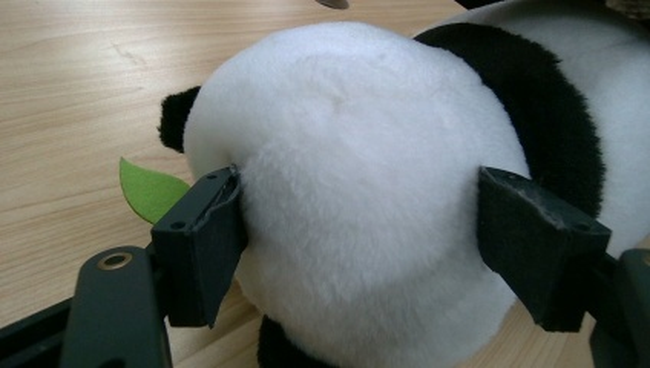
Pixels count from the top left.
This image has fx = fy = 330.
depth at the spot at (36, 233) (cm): 14
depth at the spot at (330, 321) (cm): 9
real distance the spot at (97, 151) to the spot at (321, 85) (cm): 14
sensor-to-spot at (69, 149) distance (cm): 17
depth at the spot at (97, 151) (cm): 18
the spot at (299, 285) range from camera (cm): 9
